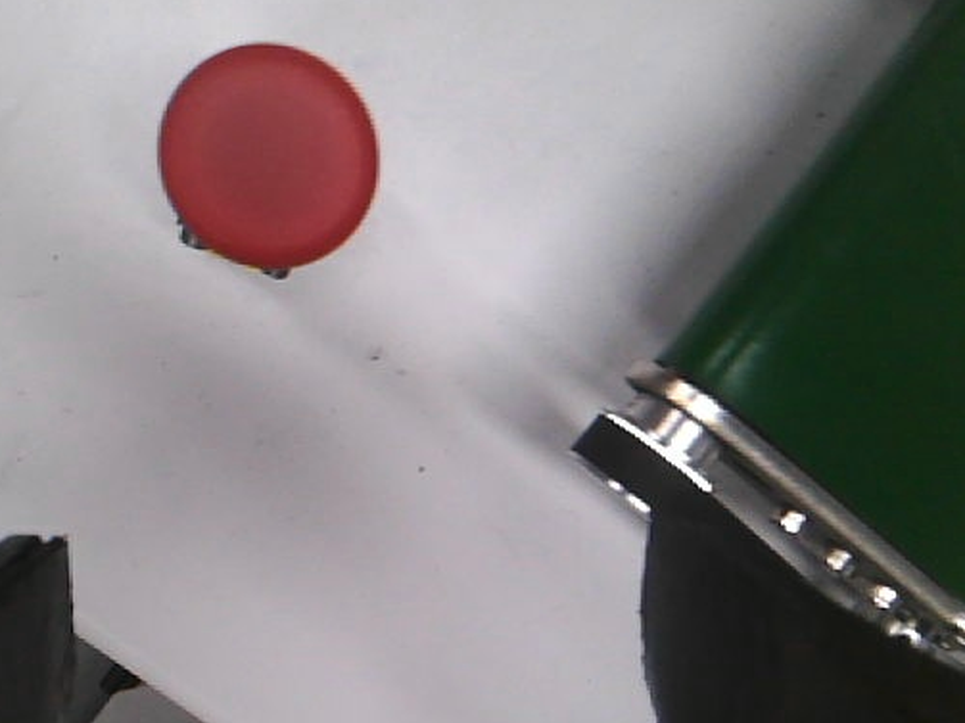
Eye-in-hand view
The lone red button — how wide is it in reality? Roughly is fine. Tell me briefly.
The real width of the lone red button is roughly 0.04 meters.
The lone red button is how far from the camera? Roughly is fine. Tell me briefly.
From the lens, the lone red button is about 0.16 meters away.
